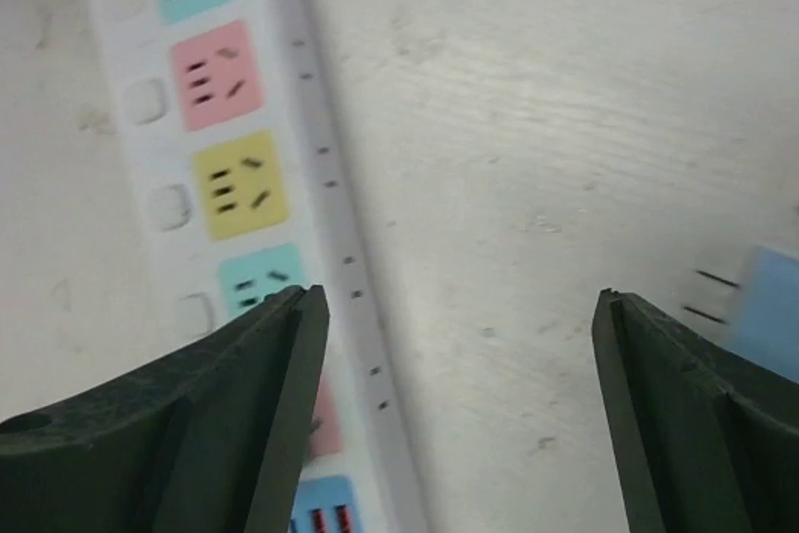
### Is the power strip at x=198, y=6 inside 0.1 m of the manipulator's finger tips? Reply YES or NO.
NO.

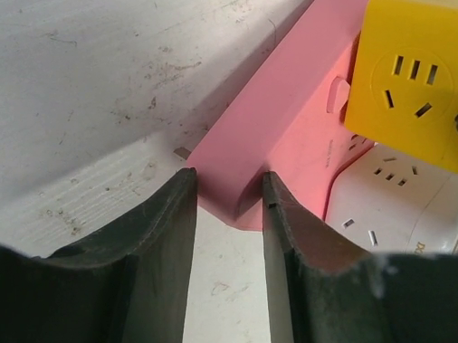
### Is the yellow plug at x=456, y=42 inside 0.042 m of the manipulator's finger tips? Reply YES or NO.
NO.

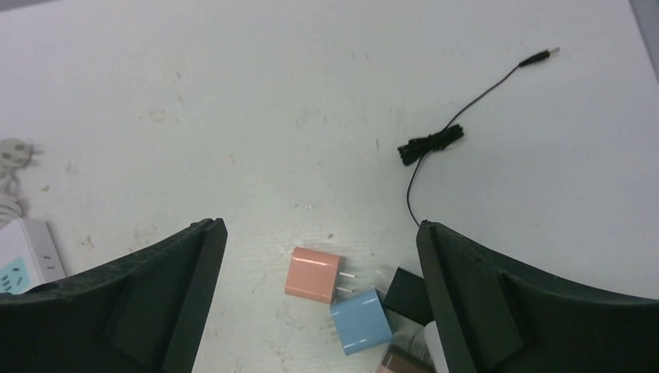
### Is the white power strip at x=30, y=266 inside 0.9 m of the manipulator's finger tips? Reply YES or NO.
YES.

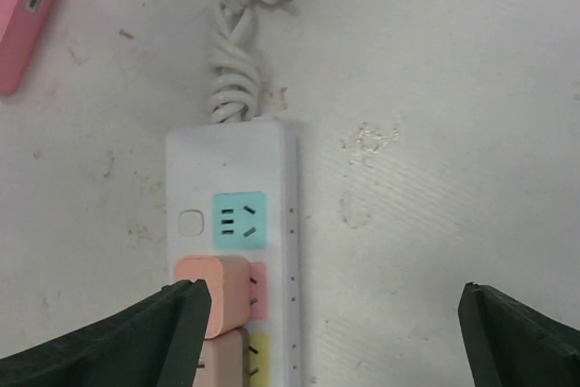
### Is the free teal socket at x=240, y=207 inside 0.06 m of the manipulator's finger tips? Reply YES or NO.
NO.

